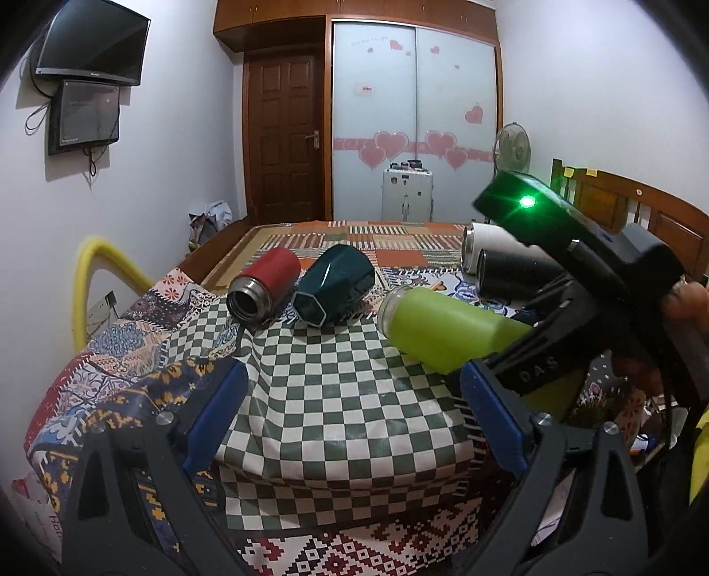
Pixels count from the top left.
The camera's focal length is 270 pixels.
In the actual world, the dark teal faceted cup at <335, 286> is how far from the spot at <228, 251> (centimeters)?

92.5 cm

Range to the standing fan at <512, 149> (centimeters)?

154.3 cm

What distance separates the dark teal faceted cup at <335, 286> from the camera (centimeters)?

27.9 cm

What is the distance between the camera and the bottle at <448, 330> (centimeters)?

19.8 cm

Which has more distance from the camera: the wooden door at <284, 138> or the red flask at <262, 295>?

the wooden door

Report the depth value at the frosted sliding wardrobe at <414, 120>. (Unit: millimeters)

1928 mm

